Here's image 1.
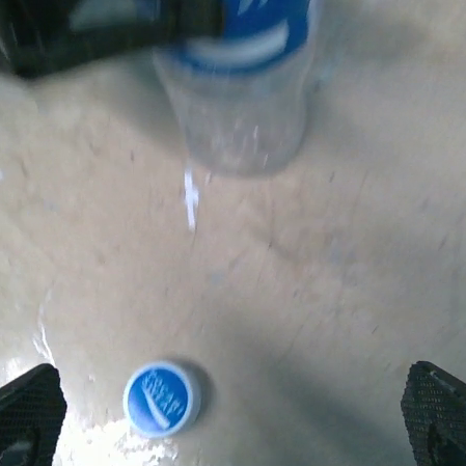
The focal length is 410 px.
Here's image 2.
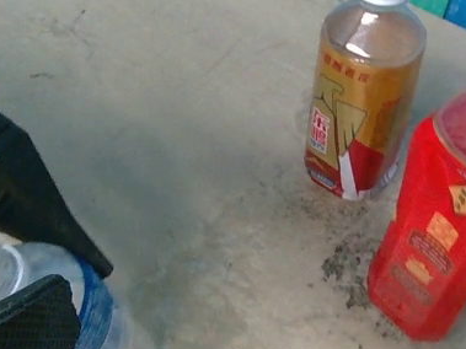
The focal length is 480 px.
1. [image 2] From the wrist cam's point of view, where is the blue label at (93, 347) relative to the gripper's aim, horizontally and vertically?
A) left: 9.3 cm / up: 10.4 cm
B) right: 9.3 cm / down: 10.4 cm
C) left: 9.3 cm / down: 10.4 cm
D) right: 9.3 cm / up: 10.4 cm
C)
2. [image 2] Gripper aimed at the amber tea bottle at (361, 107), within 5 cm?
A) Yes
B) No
B)
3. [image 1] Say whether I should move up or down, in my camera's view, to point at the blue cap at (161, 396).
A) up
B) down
B)
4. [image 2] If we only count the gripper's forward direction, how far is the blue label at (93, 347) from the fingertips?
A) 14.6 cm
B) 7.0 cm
B)
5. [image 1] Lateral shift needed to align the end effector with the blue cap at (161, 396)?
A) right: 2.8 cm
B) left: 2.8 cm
B)
